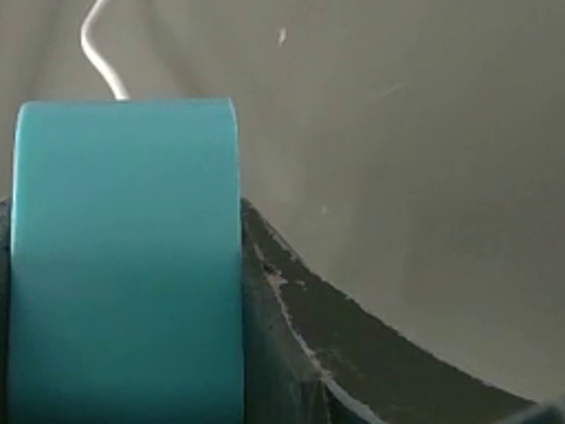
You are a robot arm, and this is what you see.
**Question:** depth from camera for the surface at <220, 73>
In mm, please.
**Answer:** 384

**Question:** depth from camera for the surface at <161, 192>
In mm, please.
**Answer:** 121

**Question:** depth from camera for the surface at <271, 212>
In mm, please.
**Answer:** 336

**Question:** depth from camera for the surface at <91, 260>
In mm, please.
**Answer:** 117

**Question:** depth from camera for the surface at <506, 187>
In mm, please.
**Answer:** 240

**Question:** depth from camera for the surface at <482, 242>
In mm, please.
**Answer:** 246

